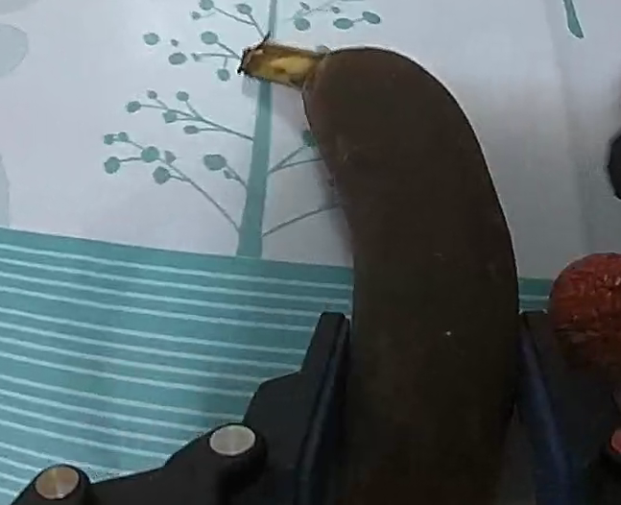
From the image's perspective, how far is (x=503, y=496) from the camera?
0.404ft

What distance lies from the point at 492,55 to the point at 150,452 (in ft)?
0.485

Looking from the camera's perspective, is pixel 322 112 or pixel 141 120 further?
pixel 141 120

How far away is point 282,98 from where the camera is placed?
0.161 m

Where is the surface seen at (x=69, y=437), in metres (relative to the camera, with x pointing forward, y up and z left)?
(0.128, -0.044, 0.058)

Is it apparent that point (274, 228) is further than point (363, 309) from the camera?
Yes

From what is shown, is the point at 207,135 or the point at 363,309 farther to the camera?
the point at 207,135

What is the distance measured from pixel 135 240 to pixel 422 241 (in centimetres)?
7.5

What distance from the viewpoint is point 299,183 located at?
5.98 inches

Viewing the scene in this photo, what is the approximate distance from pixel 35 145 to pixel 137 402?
0.078 m

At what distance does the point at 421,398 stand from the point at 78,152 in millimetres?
113

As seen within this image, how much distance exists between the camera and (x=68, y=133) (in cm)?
15.6

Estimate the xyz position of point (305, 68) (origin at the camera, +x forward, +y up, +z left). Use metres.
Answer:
(0.156, 0.050, 0.002)

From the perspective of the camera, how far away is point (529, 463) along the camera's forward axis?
0.411 ft

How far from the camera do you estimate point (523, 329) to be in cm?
10.7

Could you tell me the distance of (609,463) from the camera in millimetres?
70

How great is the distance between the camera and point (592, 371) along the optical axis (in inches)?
4.57

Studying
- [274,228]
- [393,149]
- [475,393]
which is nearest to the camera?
[475,393]

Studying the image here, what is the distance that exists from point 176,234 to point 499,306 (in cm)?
8.1

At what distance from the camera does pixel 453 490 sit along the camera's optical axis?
3.73 inches

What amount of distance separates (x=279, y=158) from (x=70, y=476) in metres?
0.100

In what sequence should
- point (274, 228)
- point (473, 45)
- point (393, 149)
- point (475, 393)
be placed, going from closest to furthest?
point (475, 393) < point (393, 149) < point (274, 228) < point (473, 45)

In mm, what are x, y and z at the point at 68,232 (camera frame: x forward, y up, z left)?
(146, 4, 64)
